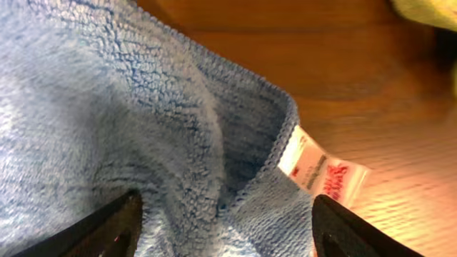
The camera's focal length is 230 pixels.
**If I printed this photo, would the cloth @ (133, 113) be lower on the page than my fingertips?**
no

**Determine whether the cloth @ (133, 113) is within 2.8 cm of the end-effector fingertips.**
no

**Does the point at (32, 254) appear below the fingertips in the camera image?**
yes

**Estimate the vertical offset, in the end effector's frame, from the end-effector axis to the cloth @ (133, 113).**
up by 3.9 cm

